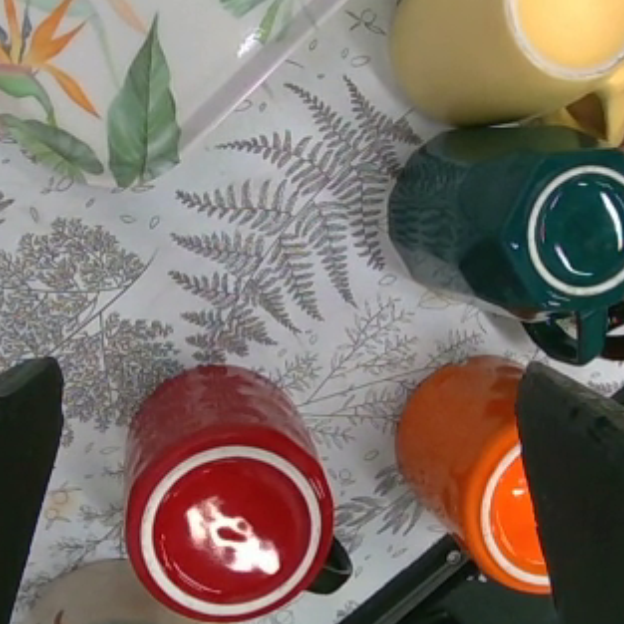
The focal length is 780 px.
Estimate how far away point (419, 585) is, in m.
0.411
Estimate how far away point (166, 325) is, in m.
0.370
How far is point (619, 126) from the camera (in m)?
0.329
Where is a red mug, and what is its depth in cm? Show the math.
Position in the image: (232, 509)
Edges: (127, 519), (321, 466)
Size in pixels = sqrt((321 - 127)^2 + (519 - 466)^2) = 201 px
Physical size ≈ 7.7 cm
Distance = focal length * physical size / size in pixels = 780 * 7.7 / 201 = 29.9 cm
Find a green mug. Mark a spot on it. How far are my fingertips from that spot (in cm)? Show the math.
Where the fingertips would meet: pixel (283, 379), depth ≈ 14.9 cm
Green mug: pixel (533, 222), depth ≈ 27.2 cm
Ahead = object depth - fingertip depth = 27.2 - 14.9 = 12.3 cm
Right of the fingertips ≈ 8.6 cm
Down from the fingertips ≈ -3.9 cm
Total distance = sqrt(ahead^2 + right^2 + down^2) = sqrt(12.3^2 + 8.6^2 + (-3.9)^2) = 15.5 cm
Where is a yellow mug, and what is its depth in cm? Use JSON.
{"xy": [523, 22], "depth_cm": 27.3}
